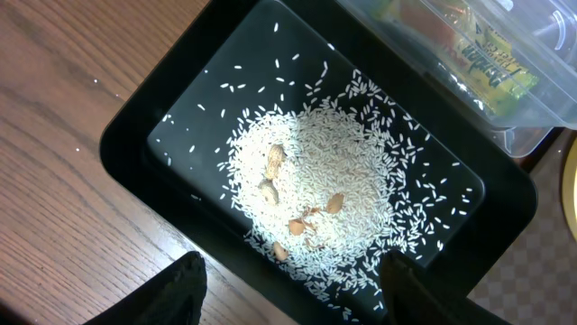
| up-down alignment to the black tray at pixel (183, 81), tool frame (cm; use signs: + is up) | 3.0 |
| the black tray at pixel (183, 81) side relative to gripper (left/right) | left |
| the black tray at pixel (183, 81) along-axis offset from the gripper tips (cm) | 15.9 |
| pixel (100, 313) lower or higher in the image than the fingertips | lower |
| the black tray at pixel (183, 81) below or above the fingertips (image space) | above |
